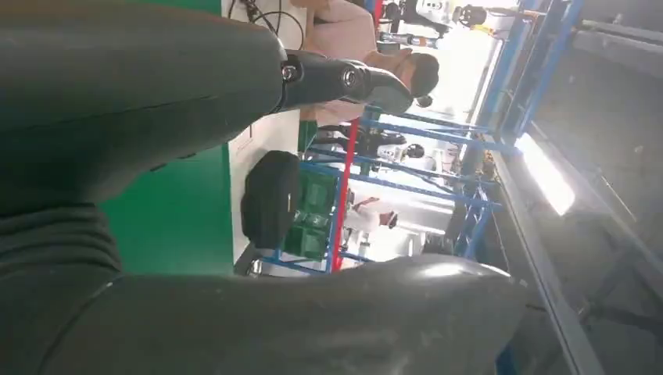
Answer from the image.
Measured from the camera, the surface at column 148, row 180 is 55.5 centimetres away.
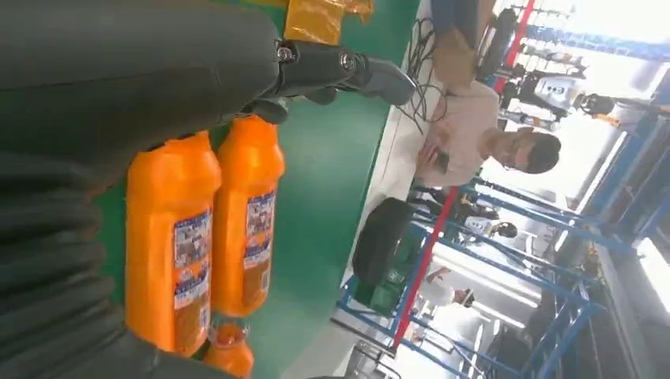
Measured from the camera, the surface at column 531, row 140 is 129.8 centimetres away.
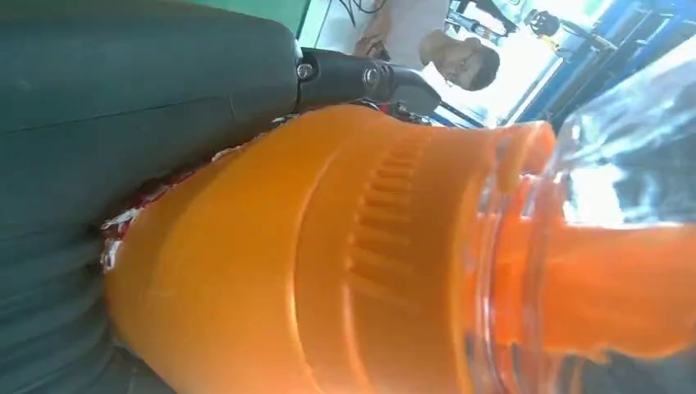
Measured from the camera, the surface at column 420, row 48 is 144.2 centimetres away.
